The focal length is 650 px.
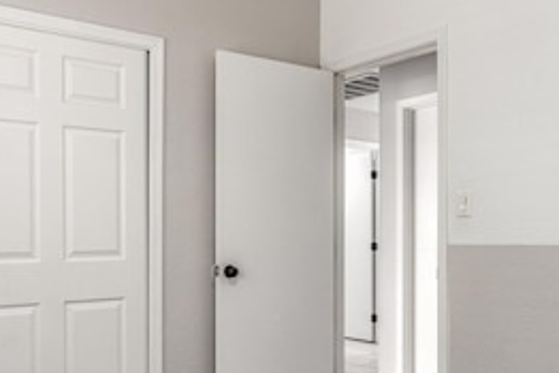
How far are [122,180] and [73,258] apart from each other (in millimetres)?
448

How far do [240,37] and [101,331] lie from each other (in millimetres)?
1717

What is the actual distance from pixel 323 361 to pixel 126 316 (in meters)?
1.21

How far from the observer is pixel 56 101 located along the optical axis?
117 inches

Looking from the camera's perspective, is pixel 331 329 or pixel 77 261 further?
pixel 331 329

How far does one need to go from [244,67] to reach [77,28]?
866 millimetres

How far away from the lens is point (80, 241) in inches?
119

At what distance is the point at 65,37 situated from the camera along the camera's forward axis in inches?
120

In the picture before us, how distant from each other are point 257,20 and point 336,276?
4.96 ft

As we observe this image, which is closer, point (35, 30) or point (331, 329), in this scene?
point (35, 30)

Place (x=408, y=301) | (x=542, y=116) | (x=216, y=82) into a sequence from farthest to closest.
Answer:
(x=408, y=301) > (x=216, y=82) > (x=542, y=116)

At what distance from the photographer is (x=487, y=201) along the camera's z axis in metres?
2.95

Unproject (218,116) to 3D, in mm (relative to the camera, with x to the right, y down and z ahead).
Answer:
(-316, -353, 3391)

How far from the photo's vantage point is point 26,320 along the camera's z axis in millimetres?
2831

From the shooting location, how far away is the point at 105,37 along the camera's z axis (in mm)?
3130

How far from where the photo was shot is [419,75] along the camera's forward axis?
4866 millimetres

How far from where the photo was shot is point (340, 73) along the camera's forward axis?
388 centimetres

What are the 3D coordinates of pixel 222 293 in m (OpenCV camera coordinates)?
(-0.30, 0.56, 3.36)

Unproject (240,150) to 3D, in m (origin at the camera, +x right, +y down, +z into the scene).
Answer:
(-0.21, -0.18, 3.46)

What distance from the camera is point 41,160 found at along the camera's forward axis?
2.92m

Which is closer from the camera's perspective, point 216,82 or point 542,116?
point 542,116

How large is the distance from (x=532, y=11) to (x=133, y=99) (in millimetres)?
1842

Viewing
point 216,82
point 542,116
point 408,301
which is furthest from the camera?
point 408,301
